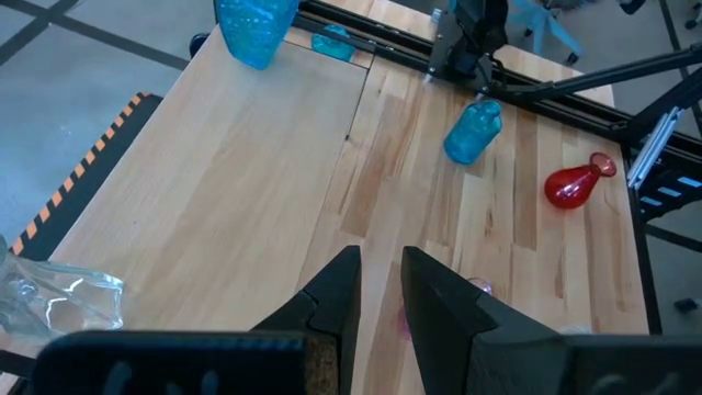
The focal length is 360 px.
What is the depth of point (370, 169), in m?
0.57
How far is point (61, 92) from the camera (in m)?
1.50
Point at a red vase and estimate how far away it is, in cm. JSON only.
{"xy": [568, 185], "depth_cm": 56.9}
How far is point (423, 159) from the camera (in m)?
0.60
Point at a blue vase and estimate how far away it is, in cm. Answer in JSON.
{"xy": [476, 130], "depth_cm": 55.0}
